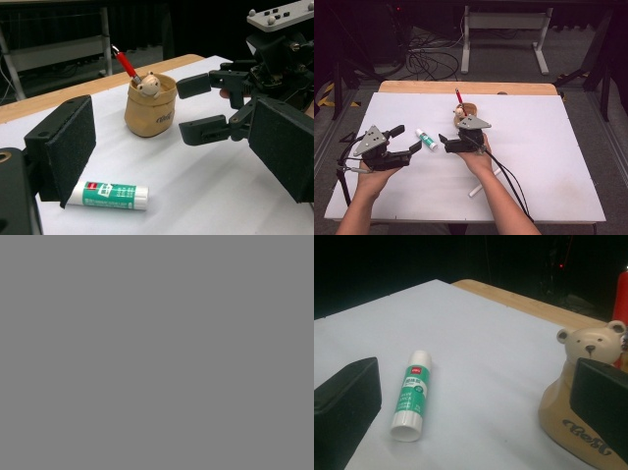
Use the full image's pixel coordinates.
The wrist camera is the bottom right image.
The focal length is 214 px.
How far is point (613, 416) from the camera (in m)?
0.072
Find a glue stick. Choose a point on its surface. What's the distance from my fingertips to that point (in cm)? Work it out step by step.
Where the fingertips would meet: at (468, 365), depth ~ 11.2 cm
Glue stick: at (410, 394), depth ~ 19.0 cm
Ahead = object depth - fingertip depth = 19.0 - 11.2 = 7.8 cm
Right of the fingertips ~ -4.6 cm
Down from the fingertips ~ 3.1 cm
Distance = sqrt(ahead**2 + right**2 + down**2) = sqrt(7.8**2 + (-4.6)**2 + 3.1**2) = 9.6 cm
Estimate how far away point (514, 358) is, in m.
0.264
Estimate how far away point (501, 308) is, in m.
0.373
